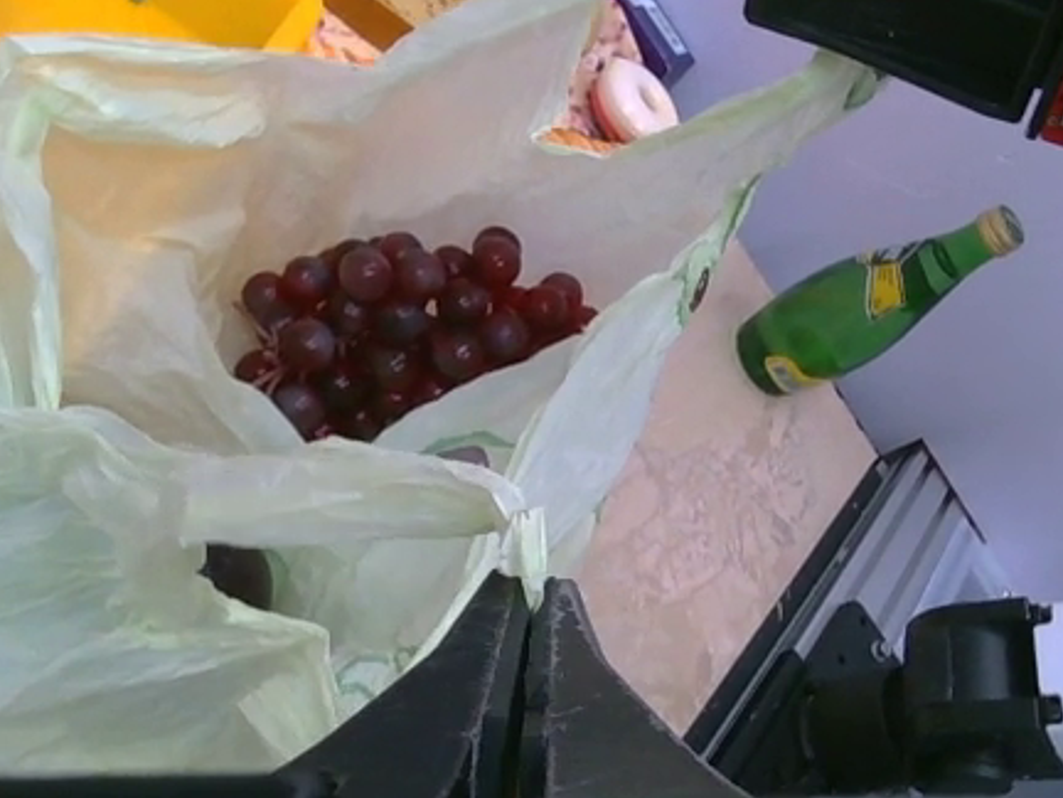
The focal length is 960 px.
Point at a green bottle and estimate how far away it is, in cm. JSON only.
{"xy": [852, 309], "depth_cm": 59.2}
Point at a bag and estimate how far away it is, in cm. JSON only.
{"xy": [20, 429], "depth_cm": 21.8}
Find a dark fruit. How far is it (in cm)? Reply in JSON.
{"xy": [365, 272], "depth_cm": 31.1}
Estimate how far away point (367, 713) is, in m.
0.092
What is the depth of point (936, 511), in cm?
74.5
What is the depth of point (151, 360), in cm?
31.1
